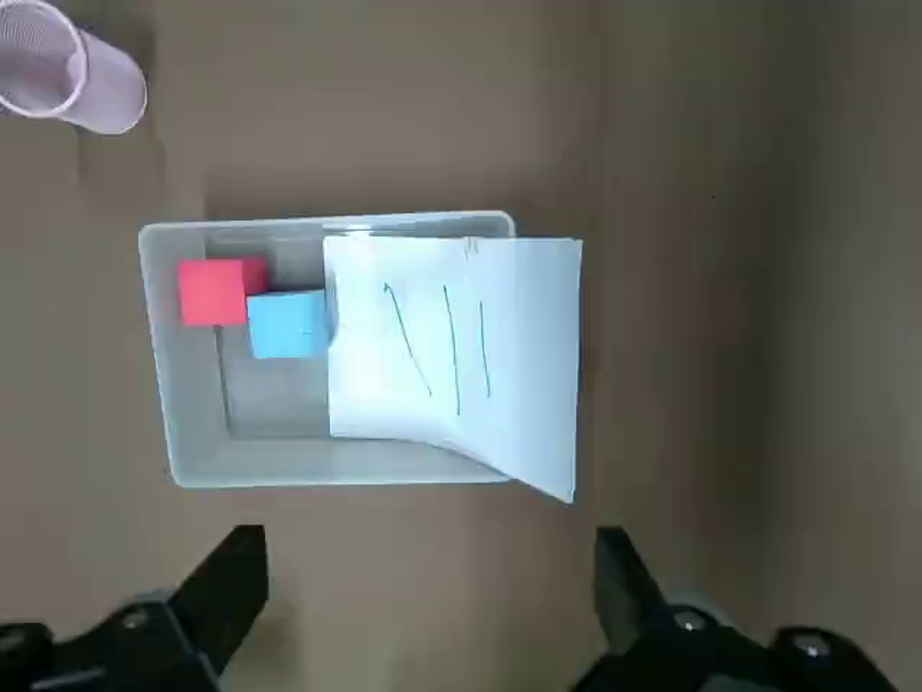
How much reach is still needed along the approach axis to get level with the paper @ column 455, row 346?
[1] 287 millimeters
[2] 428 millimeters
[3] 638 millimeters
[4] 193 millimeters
2
